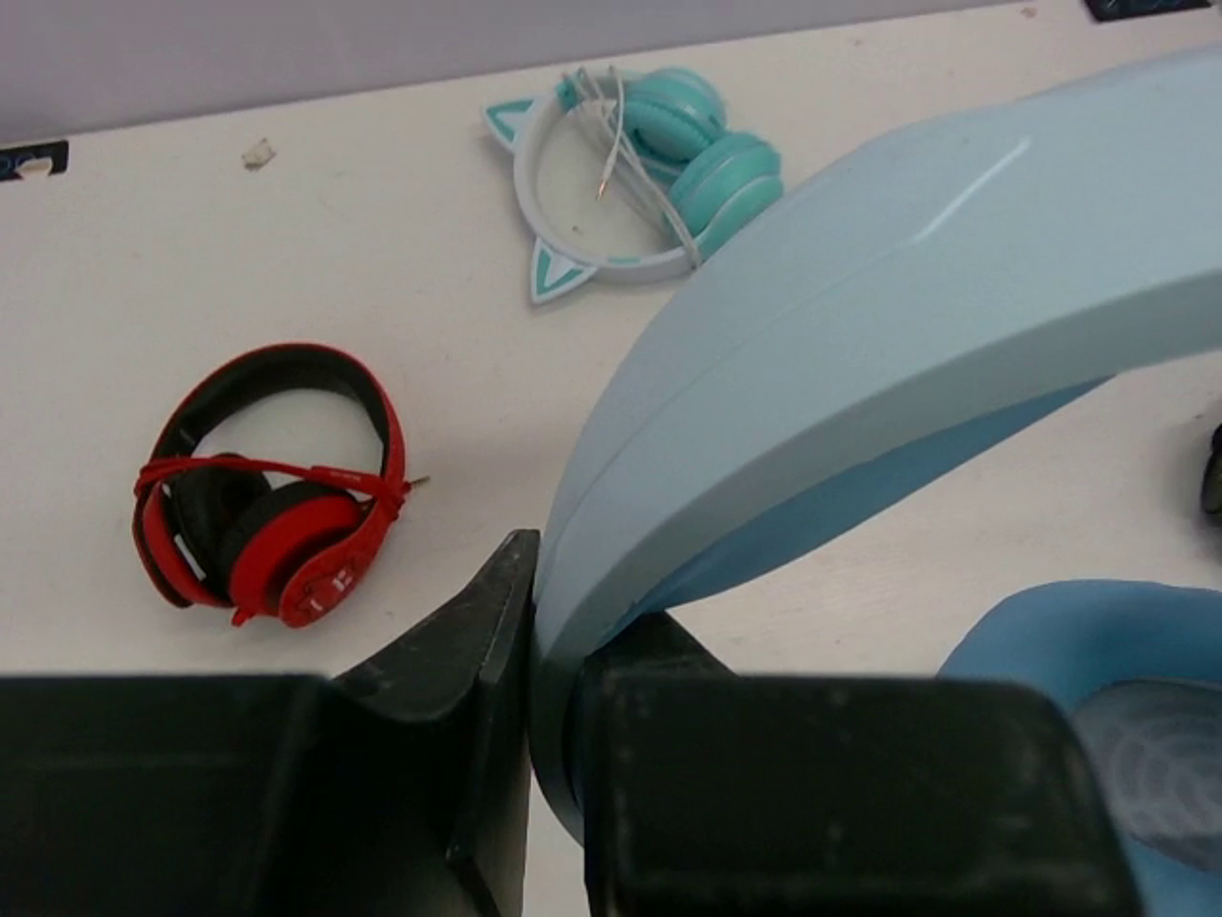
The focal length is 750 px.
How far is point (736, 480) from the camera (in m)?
0.070
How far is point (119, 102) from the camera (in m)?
0.593
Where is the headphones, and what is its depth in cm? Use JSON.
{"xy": [226, 539], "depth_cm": 41.1}
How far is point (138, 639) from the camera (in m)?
0.473
